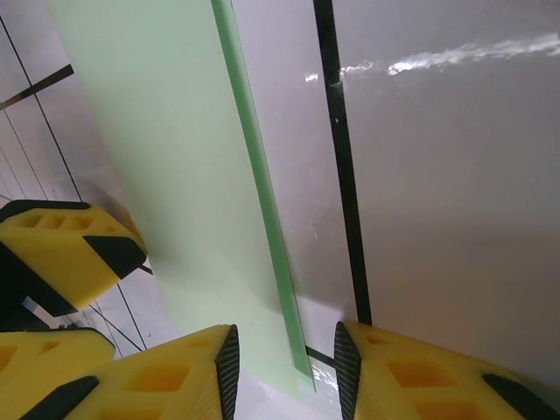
Measured from the camera, is point x=387, y=152 farther than point x=59, y=131?
(A) No (B) Yes
Answer: A
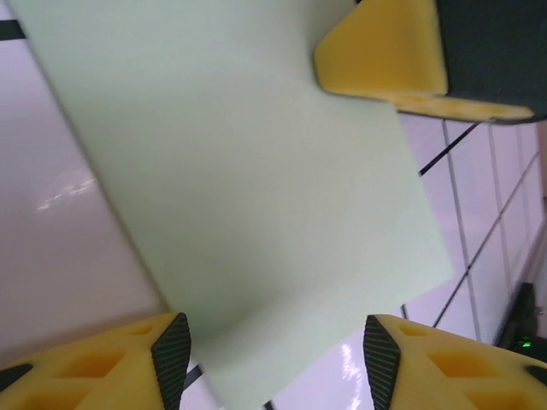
Measured from the camera, is point x=350, y=263 farther than point x=44, y=57?
(A) No (B) Yes
Answer: B
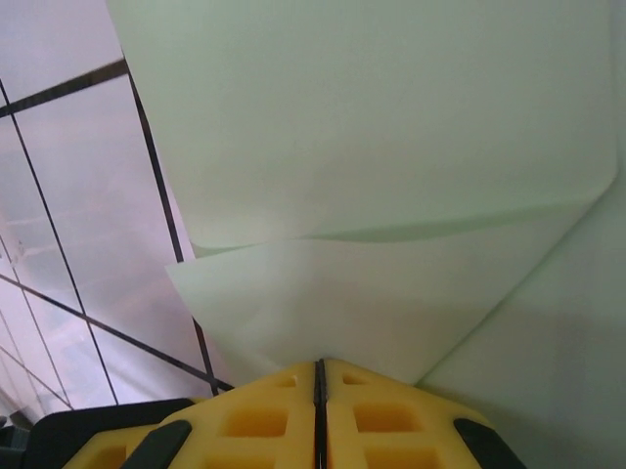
Measured from the camera, is point x=477, y=354 farther than point x=251, y=290?
(A) Yes (B) No
Answer: B
